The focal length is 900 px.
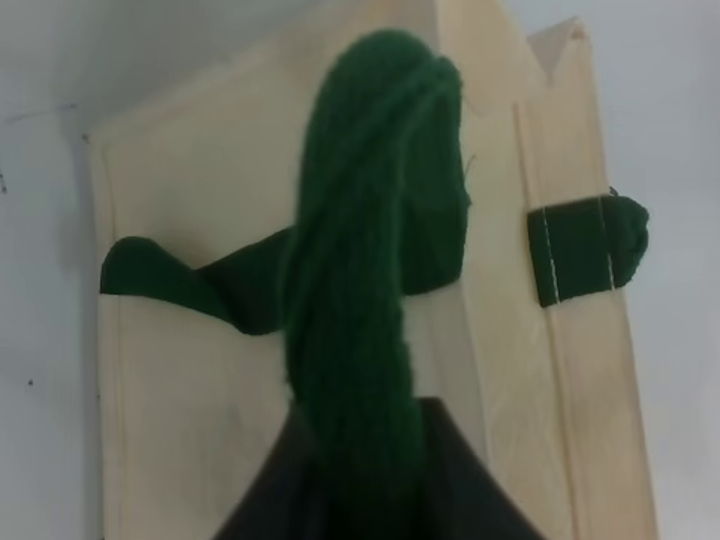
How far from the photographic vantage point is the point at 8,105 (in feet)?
1.539

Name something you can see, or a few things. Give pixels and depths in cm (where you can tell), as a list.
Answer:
- cream bag [201, 421]: 43.9 cm
- green strap [371, 286]

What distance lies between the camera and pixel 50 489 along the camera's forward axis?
443 mm

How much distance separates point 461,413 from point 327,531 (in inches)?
12.63

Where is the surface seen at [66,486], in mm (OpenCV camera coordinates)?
(-142, 105, 444)

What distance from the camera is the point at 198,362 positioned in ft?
1.452

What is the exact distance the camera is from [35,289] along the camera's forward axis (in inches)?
17.99

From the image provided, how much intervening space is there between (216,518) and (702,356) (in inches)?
9.75

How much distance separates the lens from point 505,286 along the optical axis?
0.421 metres

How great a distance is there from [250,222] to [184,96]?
0.260 feet

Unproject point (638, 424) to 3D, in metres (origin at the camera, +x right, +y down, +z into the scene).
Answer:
(0.132, 0.073, 0.438)

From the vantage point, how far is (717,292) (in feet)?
1.503

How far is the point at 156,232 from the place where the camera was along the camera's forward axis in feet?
1.480

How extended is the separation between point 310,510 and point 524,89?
0.374 m

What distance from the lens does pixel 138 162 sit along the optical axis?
46.0 cm
